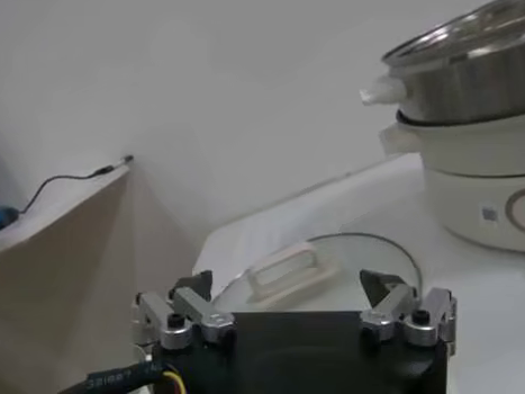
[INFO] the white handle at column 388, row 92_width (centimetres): 5
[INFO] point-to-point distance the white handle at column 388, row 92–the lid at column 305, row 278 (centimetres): 23
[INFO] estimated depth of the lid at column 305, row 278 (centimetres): 44
